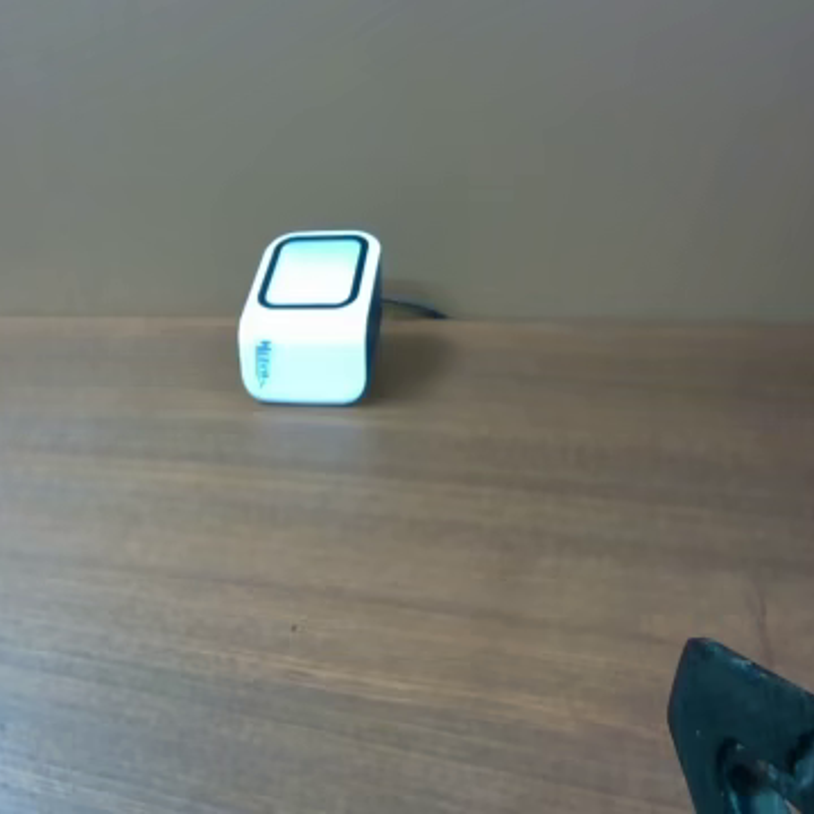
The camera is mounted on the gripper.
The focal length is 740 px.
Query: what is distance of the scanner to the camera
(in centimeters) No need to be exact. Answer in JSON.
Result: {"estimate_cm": 50}
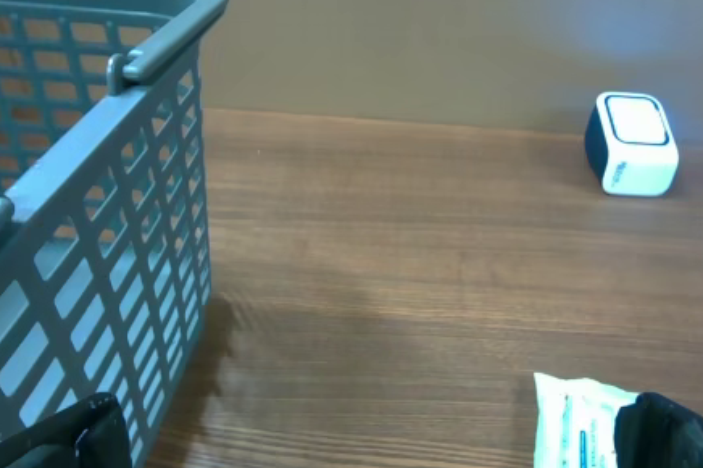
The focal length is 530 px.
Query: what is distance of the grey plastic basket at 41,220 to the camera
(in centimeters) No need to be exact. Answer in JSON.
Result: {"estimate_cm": 18}
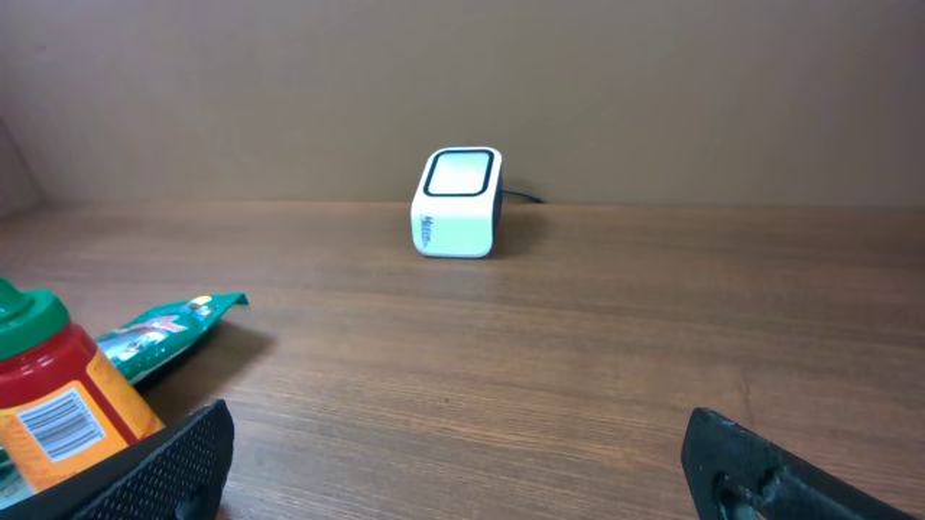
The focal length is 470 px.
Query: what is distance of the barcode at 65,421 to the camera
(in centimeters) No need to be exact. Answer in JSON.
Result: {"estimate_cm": 23}
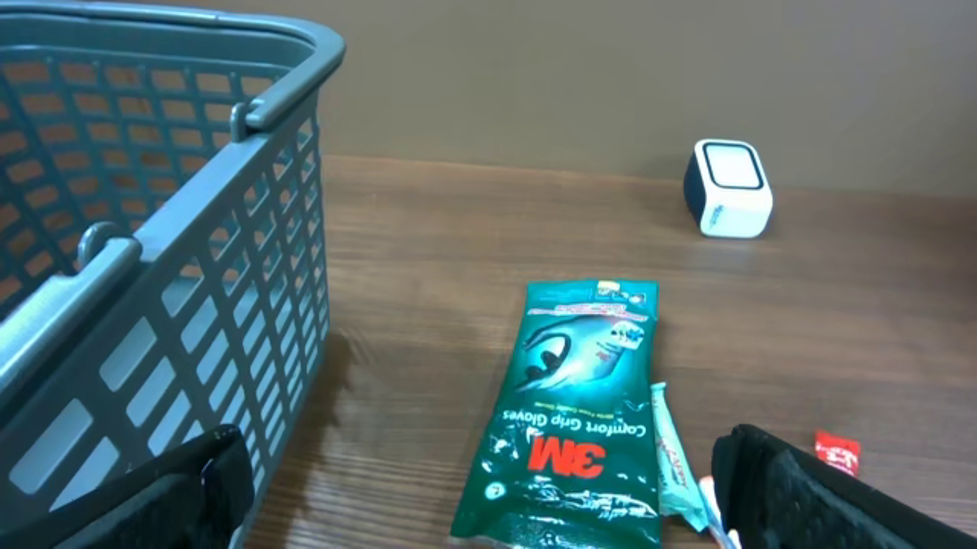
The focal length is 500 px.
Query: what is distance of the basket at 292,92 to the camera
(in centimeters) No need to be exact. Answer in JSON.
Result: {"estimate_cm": 25}
